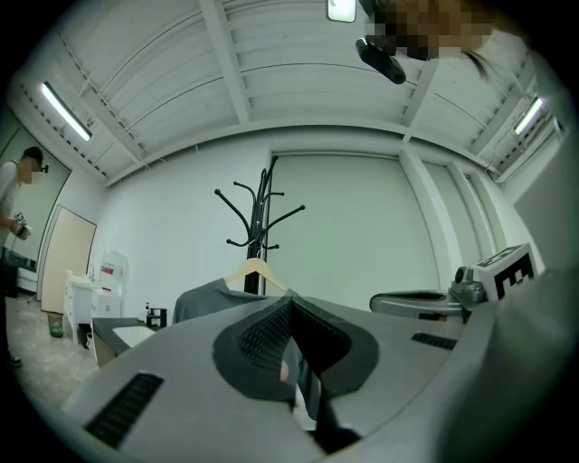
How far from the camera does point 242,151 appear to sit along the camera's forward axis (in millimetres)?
1309

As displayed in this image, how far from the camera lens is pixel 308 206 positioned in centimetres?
118.6

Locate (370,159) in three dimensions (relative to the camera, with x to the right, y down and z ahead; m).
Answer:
(0.956, -0.840, 1.379)

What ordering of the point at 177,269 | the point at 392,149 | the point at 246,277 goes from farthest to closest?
the point at 392,149, the point at 177,269, the point at 246,277

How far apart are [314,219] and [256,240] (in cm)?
70.8

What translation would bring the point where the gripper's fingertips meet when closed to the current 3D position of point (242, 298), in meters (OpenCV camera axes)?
(-0.146, 0.145, 0.247)

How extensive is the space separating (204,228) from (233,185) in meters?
0.451

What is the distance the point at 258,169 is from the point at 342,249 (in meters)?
1.014

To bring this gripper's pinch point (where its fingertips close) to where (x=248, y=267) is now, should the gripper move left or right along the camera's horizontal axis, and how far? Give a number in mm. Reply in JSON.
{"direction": "left", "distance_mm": 146}

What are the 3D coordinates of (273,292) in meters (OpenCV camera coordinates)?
(-0.119, 0.456, 0.938)

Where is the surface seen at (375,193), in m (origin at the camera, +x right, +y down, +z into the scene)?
(0.857, -0.370, 1.206)

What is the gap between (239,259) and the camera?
88.7cm

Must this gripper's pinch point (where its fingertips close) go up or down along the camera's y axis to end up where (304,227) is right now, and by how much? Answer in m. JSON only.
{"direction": "up", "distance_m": 0.075}

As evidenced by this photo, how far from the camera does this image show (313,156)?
141.9 centimetres

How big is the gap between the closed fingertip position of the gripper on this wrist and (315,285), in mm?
926

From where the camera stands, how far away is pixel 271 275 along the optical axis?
45.6 centimetres

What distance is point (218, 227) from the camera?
0.999m

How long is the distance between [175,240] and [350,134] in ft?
6.849

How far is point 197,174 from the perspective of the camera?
4.136 feet

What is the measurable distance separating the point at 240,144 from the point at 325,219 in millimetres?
1273

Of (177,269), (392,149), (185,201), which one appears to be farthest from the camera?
(392,149)

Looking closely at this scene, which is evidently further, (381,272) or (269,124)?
(269,124)

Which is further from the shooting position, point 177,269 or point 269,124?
point 269,124

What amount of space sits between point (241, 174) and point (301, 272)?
1.023m

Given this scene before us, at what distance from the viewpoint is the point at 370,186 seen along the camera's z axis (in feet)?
4.048

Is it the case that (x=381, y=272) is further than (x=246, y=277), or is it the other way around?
(x=381, y=272)

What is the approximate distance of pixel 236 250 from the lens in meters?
0.912
